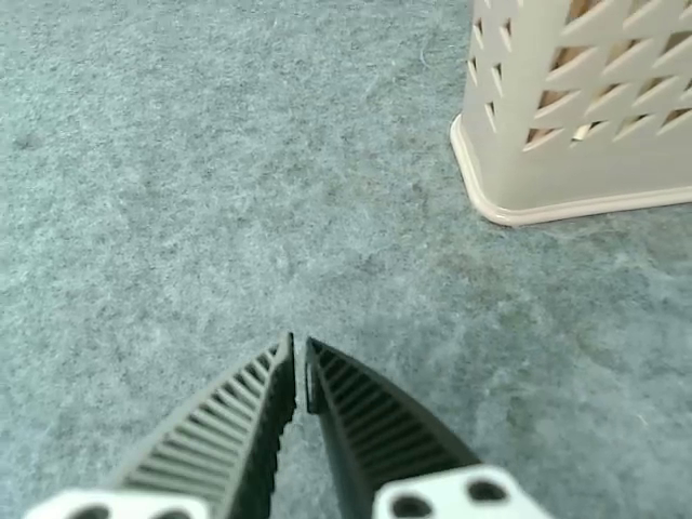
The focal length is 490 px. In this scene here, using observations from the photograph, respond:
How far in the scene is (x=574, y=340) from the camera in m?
0.170

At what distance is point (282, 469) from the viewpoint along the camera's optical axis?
0.526ft

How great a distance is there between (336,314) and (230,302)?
0.141 feet

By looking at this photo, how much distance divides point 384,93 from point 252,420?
0.622 feet

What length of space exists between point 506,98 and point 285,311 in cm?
10.8

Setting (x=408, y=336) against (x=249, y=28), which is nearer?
(x=408, y=336)

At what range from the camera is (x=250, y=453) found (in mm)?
85

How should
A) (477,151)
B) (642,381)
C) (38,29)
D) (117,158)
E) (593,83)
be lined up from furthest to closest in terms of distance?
(38,29), (117,158), (477,151), (642,381), (593,83)

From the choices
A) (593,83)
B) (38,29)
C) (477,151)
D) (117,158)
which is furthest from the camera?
(38,29)

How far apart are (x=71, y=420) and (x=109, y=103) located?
0.171 meters

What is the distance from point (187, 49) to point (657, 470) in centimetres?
29.4

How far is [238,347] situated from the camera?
18.3cm

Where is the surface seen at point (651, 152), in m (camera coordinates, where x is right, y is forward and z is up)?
(0.106, 0.169, 0.037)

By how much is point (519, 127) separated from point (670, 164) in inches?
2.61

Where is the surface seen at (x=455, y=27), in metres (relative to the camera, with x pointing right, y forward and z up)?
(0.059, 0.259, 0.124)

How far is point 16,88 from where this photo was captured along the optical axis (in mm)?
287

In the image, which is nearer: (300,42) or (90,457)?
(90,457)

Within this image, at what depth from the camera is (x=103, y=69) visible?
284 millimetres

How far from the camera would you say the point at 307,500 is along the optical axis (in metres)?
0.155

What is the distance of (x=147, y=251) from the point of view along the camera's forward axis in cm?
21.1

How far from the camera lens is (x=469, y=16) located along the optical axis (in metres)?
0.262

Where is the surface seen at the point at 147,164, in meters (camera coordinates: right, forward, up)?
(-0.095, 0.237, 0.047)

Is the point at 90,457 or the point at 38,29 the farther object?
the point at 38,29
